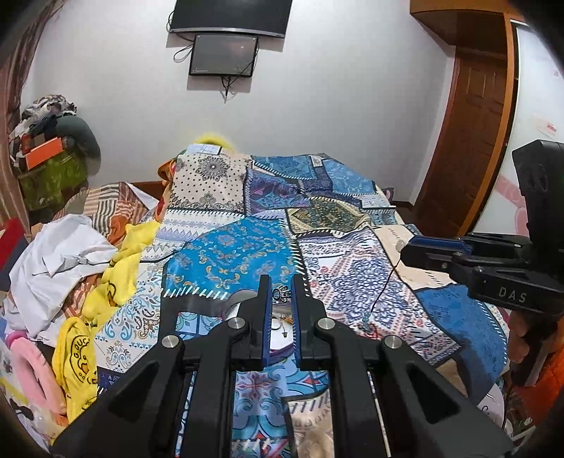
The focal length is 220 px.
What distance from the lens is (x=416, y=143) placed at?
1753mm

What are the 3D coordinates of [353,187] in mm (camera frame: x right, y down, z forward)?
(275, -157, 812)

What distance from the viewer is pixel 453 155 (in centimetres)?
150.8

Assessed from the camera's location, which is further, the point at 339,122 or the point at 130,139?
the point at 339,122

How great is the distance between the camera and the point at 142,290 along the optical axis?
256 mm

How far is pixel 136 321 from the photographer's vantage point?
0.234 metres

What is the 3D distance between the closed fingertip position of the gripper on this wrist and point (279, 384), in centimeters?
15.4

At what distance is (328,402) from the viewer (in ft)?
0.557

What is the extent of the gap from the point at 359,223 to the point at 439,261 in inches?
15.28

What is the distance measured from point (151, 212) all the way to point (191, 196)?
0.848ft

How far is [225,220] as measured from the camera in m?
0.559

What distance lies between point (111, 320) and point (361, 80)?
6.136ft

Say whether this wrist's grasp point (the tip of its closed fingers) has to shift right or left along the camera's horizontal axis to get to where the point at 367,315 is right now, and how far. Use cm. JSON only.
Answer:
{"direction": "right", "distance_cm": 11.0}

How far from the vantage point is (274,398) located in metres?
0.178

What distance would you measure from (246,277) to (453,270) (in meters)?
0.284

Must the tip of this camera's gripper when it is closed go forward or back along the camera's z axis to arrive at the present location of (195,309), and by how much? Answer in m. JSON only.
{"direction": "forward", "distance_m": 0.126}

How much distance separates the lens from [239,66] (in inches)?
40.80

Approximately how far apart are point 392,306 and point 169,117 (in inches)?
60.16

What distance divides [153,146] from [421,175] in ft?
8.281

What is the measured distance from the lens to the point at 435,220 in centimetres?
178.9

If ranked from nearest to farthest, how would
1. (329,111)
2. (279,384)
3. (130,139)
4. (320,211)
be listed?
(279,384) → (320,211) → (130,139) → (329,111)

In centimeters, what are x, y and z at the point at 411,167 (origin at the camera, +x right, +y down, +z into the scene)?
(134.1, -62.5, 191.4)

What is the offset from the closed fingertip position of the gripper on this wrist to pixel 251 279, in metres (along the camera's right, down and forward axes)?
(-0.050, 0.047, 0.202)

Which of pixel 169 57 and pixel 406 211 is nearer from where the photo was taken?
pixel 169 57

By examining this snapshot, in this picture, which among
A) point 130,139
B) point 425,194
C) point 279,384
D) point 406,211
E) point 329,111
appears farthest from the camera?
point 406,211

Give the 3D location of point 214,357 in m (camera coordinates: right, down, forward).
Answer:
(-0.023, 0.043, 0.060)

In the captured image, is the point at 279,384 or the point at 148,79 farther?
the point at 148,79
